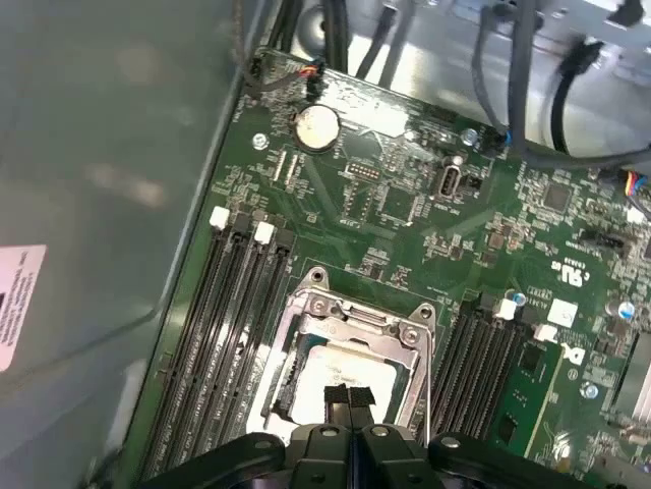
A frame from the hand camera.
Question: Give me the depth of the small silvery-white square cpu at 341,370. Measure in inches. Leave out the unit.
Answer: 7.6

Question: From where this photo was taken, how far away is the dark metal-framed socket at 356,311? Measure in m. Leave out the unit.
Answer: 0.194

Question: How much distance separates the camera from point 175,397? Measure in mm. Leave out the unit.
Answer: 198

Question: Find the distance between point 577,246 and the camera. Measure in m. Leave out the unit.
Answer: 0.203

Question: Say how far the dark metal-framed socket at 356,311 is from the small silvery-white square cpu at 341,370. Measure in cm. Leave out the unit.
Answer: 2.9

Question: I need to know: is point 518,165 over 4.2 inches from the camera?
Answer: yes

